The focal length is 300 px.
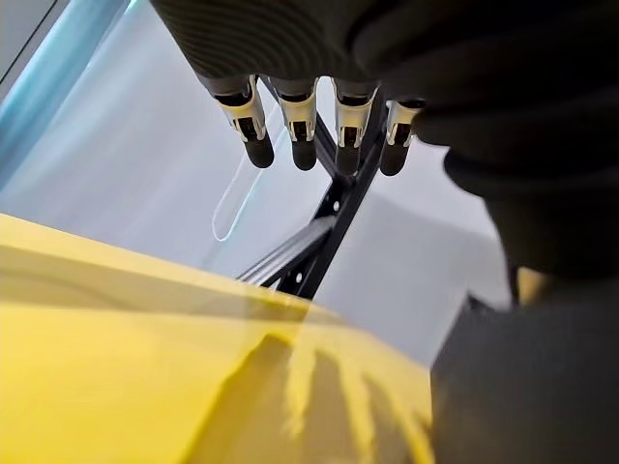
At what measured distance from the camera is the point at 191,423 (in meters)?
0.117

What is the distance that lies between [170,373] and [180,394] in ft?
0.035

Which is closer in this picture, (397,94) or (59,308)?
(397,94)

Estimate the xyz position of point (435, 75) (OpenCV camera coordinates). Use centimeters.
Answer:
(2.4, -3.5, 6.1)

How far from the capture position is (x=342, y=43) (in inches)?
2.52

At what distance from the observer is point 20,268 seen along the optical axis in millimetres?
133

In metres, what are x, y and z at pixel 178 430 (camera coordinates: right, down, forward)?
(-0.051, 0.067, 0.112)

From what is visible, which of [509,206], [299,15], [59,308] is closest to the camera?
[299,15]

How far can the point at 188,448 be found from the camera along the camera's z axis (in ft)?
0.359

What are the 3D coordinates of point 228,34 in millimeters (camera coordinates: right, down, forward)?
(-20, -48, 68)

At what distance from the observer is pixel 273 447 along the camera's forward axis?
0.129 metres

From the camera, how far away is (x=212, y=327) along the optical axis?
16.7 centimetres

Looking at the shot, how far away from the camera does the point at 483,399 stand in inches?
4.68

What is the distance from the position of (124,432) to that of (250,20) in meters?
0.127

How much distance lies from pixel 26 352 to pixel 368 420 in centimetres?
16.2

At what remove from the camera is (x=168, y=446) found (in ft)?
0.349

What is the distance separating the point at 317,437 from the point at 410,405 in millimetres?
98

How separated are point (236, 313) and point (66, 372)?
9.2 cm

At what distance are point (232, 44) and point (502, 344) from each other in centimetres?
12.8

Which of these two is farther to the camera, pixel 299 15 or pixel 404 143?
pixel 404 143

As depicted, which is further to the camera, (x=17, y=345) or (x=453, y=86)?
(x=17, y=345)

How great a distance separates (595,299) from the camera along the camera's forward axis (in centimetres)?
9.4

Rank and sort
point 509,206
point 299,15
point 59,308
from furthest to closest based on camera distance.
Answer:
point 59,308, point 509,206, point 299,15
